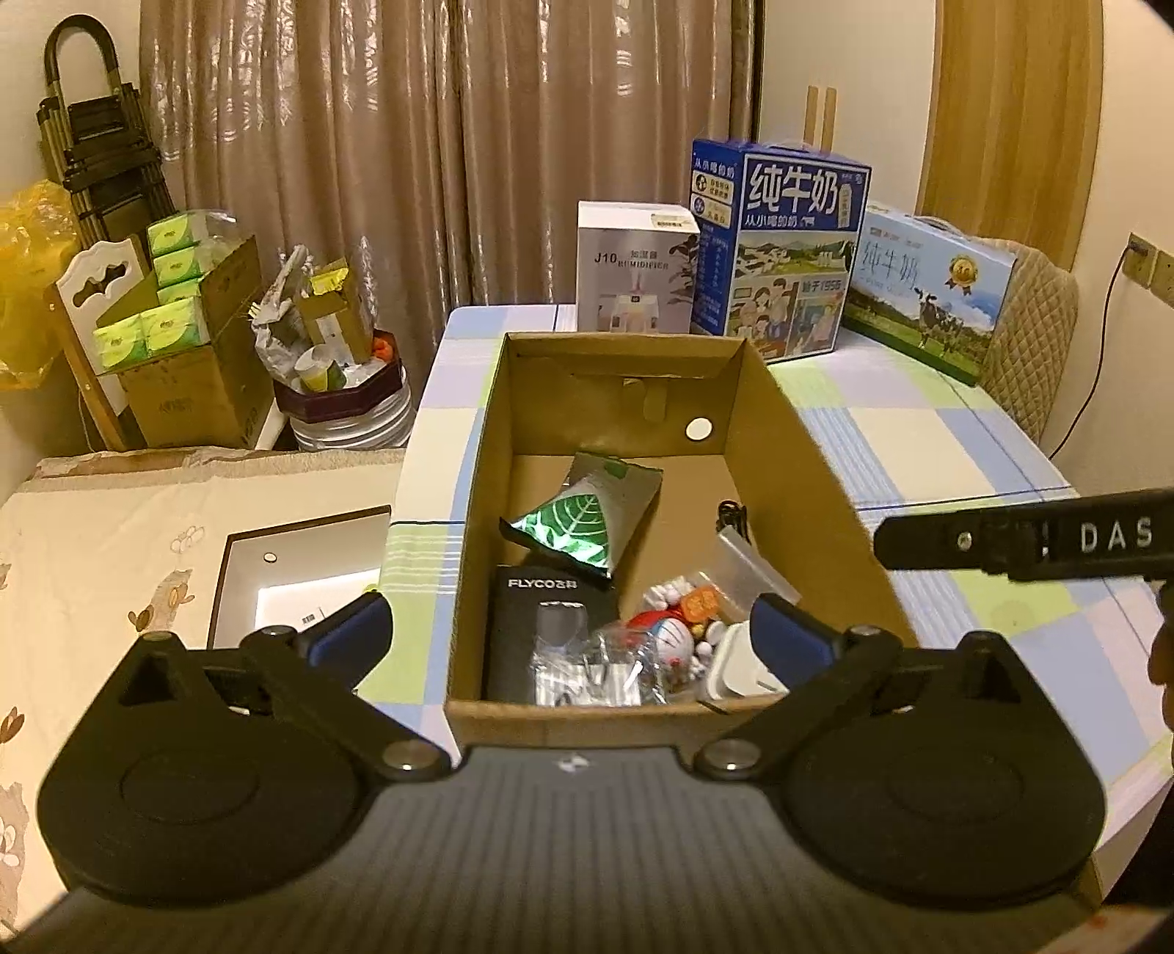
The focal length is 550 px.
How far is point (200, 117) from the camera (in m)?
1.15
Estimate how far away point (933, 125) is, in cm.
62.0
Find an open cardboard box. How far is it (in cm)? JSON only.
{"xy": [624, 382], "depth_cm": 47.6}
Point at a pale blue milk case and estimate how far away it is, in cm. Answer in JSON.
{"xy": [932, 294], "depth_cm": 65.5}
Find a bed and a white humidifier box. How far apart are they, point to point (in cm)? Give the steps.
Bed: pixel (111, 544), depth ≈ 76.1 cm
White humidifier box: pixel (635, 265), depth ≈ 57.2 cm
Offset across the image ≈ 102.3 cm
Depth offset = 76.1 − 57.2 = 18.9 cm
Straight-line distance = √(offset across the image² + depth offset²) = √(102.3² + 18.9²) = 104.0 cm
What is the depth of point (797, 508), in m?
0.36
